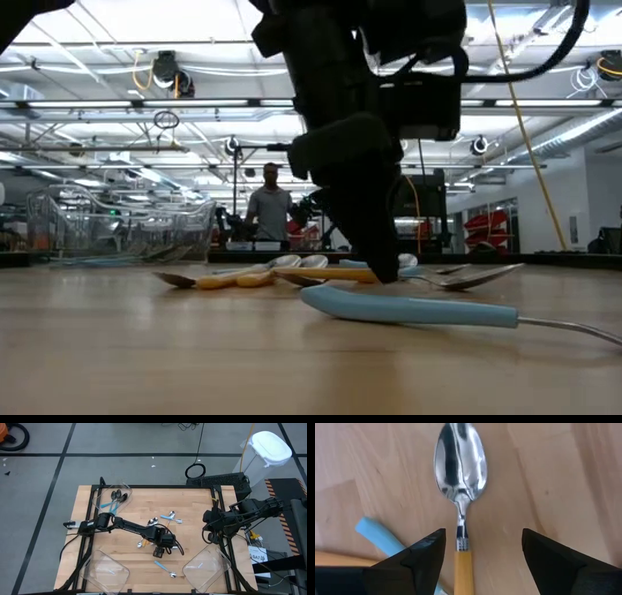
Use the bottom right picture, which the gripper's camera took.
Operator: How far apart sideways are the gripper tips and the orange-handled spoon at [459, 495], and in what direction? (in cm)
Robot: 1.7 centimeters to the left
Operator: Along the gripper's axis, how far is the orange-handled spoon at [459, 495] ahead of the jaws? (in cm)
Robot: roughly 1.8 centimeters
